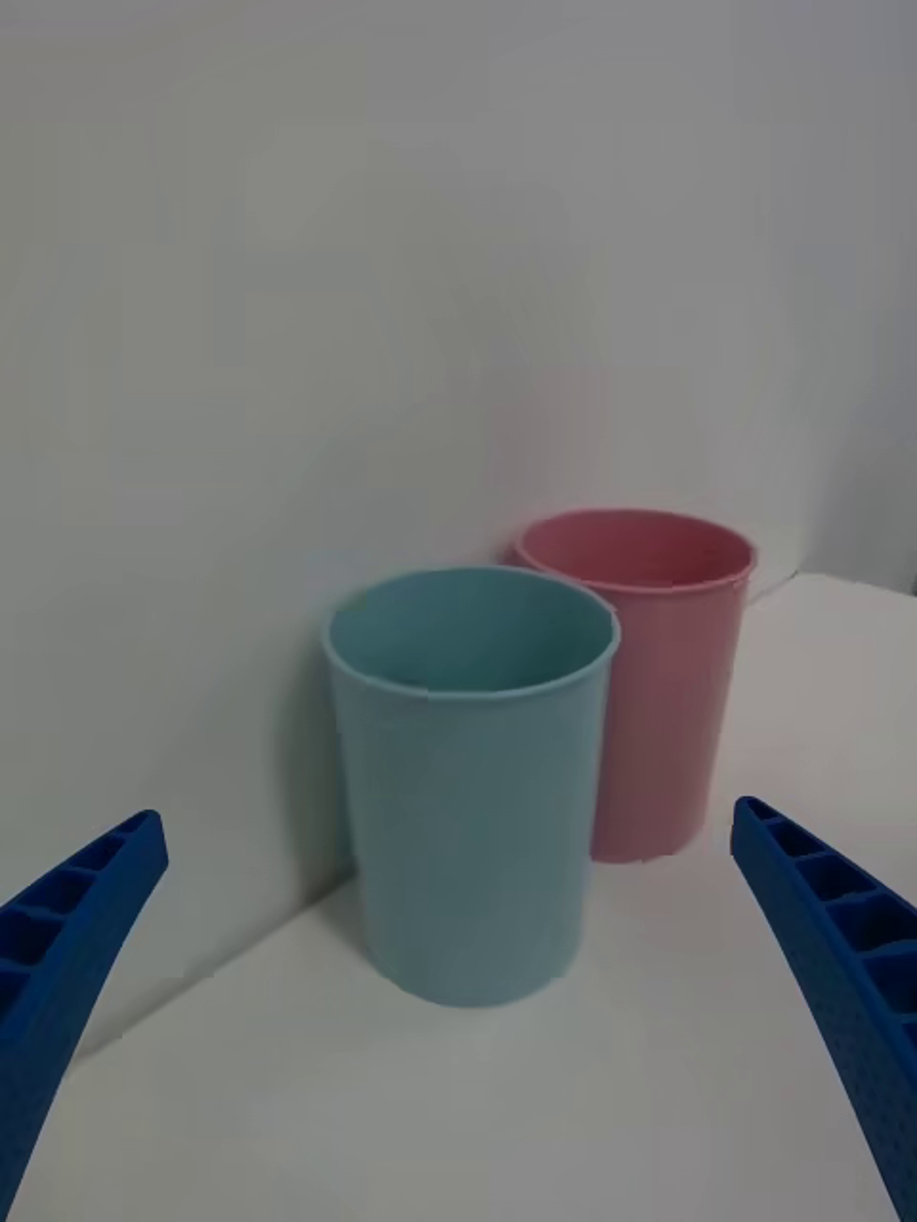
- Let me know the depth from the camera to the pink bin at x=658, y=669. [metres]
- Somewhere near 0.480 metres.
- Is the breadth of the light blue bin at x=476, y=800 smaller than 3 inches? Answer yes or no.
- no
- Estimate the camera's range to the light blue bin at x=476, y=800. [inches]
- 15.0 inches, roughly.
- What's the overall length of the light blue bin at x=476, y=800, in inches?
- Approximately 10.5 inches.
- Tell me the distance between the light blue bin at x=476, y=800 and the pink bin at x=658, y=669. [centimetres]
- I get 16.6 centimetres.
